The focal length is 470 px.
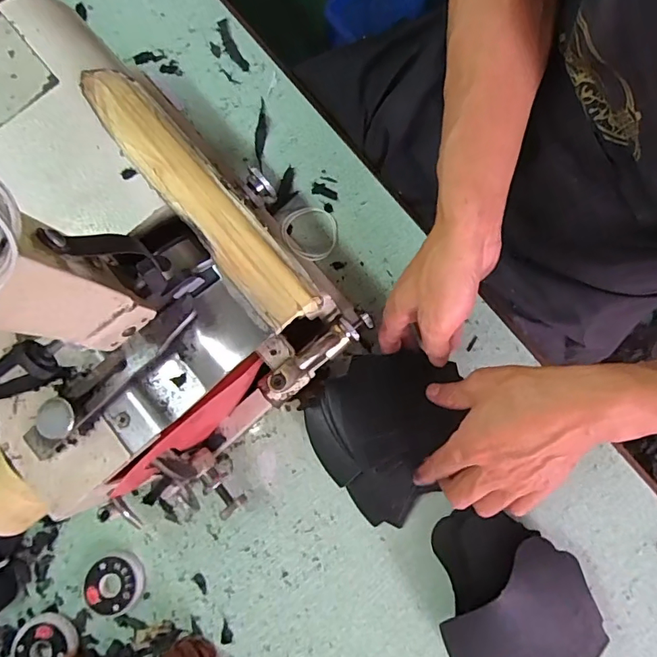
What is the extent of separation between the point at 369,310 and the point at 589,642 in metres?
0.314

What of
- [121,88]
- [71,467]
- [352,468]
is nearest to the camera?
[71,467]

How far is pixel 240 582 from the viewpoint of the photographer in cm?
43.8

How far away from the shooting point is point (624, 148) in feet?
0.952

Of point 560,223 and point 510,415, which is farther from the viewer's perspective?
point 560,223

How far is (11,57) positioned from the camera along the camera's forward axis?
1.163 feet

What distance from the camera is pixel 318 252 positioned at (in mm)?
467

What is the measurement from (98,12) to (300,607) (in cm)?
64.2

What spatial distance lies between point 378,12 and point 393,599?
122.0 centimetres

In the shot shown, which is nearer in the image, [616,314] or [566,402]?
[566,402]

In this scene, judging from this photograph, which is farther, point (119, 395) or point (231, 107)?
point (231, 107)

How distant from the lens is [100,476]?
314 mm

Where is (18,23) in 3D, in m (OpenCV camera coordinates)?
(-0.233, -0.233, 0.352)

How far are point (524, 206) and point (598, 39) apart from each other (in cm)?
15.4

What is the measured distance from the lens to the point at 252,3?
136.9cm

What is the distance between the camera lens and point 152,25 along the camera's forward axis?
0.507 meters

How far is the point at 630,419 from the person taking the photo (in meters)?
0.286

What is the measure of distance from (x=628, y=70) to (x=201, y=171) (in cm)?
28.0

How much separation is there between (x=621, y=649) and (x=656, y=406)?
250 millimetres

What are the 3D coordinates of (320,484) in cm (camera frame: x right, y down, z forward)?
(-0.4, 13.7, 44.2)

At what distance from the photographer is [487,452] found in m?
0.324

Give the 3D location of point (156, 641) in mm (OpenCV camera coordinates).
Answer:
(-139, 255, 433)

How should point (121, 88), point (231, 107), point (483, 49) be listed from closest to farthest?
point (483, 49) < point (121, 88) < point (231, 107)
